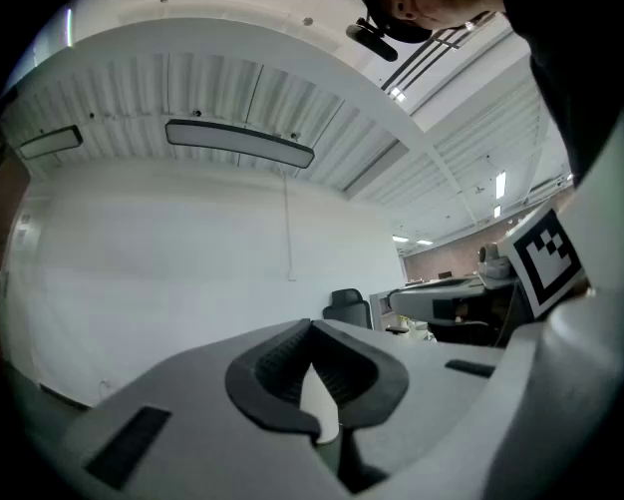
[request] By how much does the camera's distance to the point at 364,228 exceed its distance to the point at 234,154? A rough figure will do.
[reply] approximately 0.9 metres
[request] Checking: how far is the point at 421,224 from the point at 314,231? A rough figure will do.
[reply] approximately 4.2 metres
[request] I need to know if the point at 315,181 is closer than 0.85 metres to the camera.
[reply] nope
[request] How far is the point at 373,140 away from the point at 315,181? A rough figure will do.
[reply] approximately 1.0 metres
